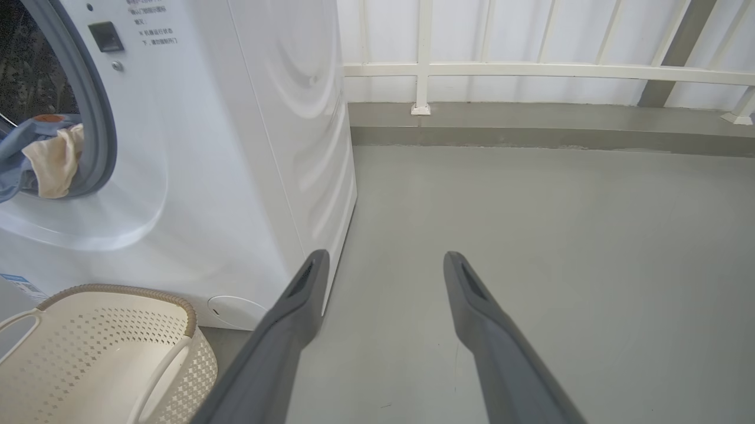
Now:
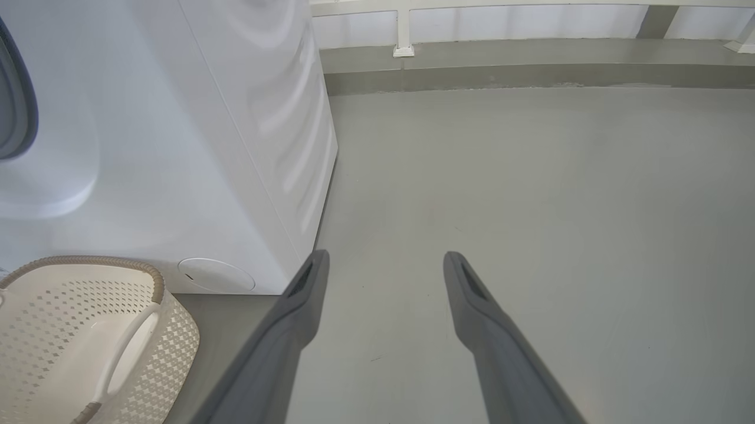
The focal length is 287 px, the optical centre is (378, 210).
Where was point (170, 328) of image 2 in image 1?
[195, 362]
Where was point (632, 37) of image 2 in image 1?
[634, 105]
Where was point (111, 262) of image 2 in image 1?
[147, 294]
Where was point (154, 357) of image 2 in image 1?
[179, 388]
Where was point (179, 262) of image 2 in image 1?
[210, 298]
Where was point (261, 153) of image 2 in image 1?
[299, 206]
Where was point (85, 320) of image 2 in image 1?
[108, 345]
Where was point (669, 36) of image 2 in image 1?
[668, 105]
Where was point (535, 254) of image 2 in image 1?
[542, 310]
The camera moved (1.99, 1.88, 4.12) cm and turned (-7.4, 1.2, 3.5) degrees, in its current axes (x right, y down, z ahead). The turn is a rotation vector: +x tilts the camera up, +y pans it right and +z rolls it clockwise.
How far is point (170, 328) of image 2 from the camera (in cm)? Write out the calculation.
In image 1: (195, 362)
Lens distortion: too large to triangulate
Depth by eye: about 34.5 cm
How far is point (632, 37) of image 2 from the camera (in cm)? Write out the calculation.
In image 1: (634, 105)
Lens distortion: too large to triangulate
Depth by eye: about 86.5 cm
